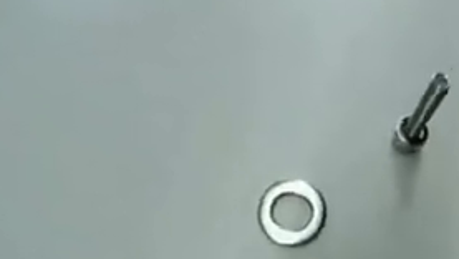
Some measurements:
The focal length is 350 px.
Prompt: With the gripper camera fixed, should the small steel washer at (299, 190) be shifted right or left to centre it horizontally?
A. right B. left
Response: B

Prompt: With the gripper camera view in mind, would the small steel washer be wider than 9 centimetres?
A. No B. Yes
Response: A

